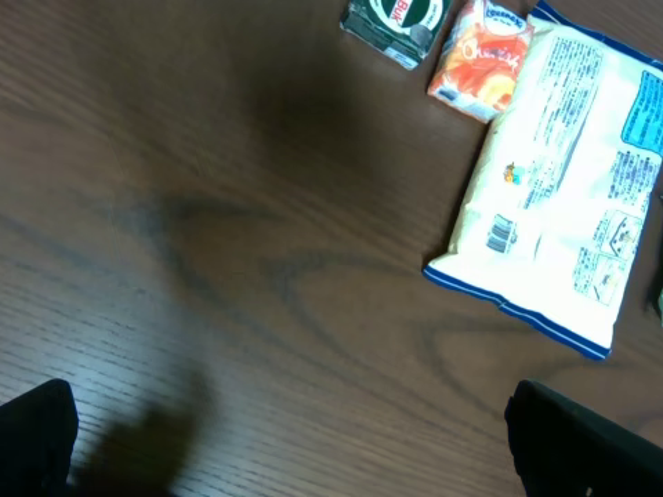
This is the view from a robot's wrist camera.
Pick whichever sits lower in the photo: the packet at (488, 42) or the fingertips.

the fingertips

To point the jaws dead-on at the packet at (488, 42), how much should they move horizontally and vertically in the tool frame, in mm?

136 millimetres right, 66 millimetres up

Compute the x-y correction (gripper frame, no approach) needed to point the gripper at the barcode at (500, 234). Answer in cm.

14.1 centimetres right, 4.8 centimetres down

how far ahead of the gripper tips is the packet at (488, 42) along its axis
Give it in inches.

10.3 inches

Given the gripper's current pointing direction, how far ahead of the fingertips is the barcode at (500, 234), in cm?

19.9 centimetres

